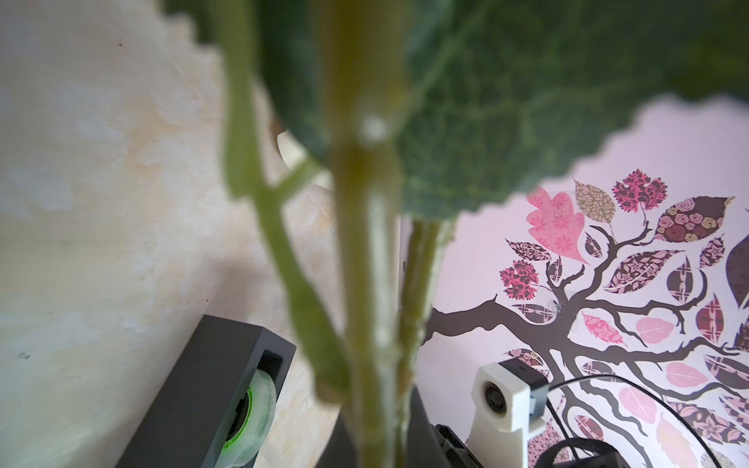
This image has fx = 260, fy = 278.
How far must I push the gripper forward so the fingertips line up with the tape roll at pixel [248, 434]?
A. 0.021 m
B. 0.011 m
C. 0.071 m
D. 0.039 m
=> A.
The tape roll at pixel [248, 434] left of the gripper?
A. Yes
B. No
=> A.
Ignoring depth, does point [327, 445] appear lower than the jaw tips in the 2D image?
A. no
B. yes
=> B.
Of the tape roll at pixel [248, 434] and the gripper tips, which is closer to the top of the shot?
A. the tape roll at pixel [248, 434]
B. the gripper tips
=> B.
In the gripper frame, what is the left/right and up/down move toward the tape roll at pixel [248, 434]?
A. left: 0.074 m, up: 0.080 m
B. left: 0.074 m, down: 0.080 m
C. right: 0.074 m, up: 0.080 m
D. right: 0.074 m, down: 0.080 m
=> B.
